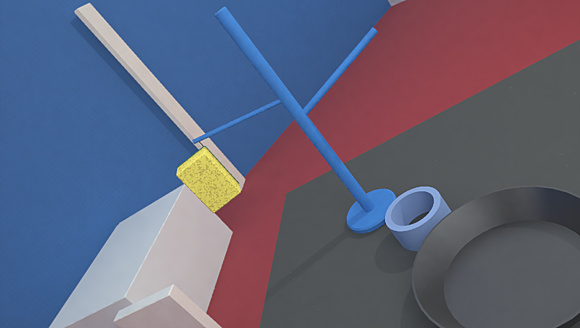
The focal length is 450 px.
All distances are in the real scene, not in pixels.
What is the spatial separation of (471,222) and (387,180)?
10.79 inches

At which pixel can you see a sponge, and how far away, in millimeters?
(208, 179), 742 millimeters

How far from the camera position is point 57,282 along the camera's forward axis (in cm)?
248.0

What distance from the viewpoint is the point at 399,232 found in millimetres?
706

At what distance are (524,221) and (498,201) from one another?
4.1 cm

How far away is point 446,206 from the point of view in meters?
0.709

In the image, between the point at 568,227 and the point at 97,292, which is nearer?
the point at 568,227

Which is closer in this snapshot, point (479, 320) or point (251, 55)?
point (479, 320)

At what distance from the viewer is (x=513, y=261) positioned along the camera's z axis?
588 mm

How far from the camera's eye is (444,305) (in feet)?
1.964

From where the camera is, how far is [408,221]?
0.776 m

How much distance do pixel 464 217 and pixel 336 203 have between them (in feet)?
1.148

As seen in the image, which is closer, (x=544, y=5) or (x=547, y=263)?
(x=547, y=263)

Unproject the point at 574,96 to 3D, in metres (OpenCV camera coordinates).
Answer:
(0.484, -0.116, 0.765)

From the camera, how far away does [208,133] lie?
2.460 feet

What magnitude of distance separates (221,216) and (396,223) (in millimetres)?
2266

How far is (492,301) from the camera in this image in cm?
56.4

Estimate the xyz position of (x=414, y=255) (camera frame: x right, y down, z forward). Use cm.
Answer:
(19.7, 14.5, 71.4)
